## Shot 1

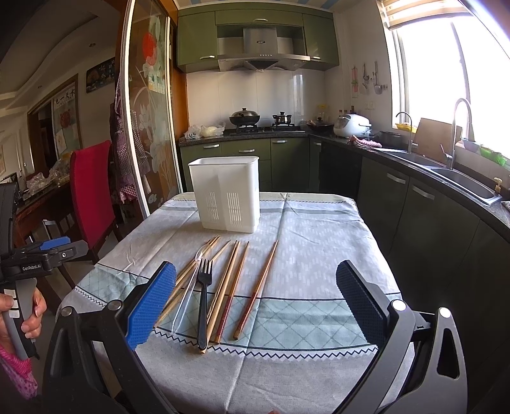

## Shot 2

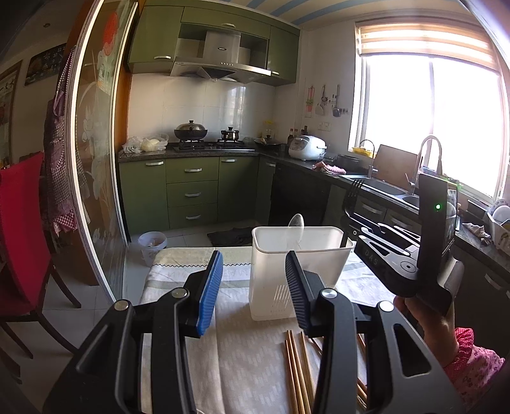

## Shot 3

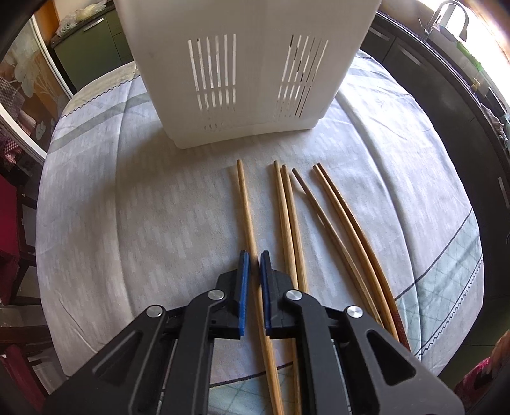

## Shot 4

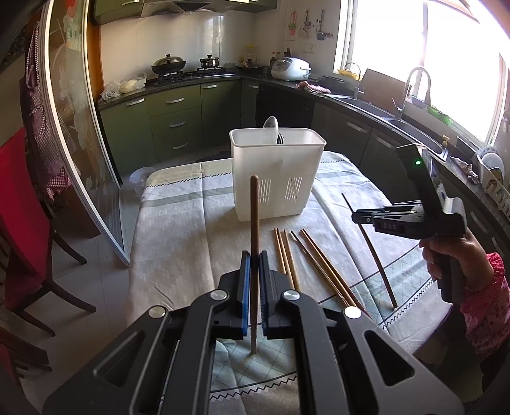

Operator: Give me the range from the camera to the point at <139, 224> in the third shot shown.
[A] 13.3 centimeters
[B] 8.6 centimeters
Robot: [A] 13.3 centimeters
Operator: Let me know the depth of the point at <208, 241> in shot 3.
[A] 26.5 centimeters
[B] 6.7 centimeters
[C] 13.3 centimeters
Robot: [C] 13.3 centimeters
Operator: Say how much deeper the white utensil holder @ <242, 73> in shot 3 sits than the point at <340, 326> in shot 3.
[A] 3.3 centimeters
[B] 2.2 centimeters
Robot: [A] 3.3 centimeters
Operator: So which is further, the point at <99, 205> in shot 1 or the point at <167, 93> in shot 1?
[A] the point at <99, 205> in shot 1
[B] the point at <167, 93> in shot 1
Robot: [B] the point at <167, 93> in shot 1
